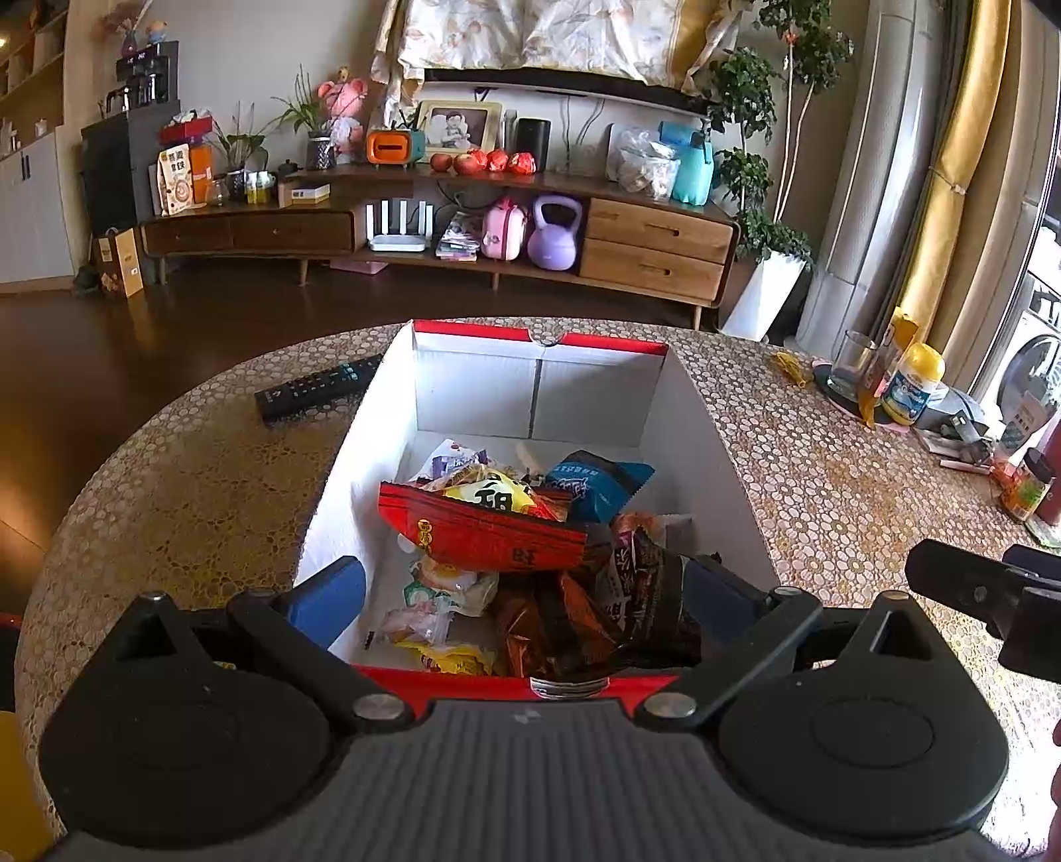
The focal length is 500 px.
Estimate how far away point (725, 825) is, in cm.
3.8
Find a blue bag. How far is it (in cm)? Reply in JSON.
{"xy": [597, 488], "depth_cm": 32.1}
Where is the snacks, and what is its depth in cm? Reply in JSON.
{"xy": [524, 544], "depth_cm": 23.3}
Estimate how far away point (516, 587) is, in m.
0.265
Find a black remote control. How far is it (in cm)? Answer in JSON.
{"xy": [319, 396], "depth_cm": 43.6}
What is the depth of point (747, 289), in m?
1.554
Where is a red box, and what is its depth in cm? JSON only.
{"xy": [541, 345], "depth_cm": 37.3}
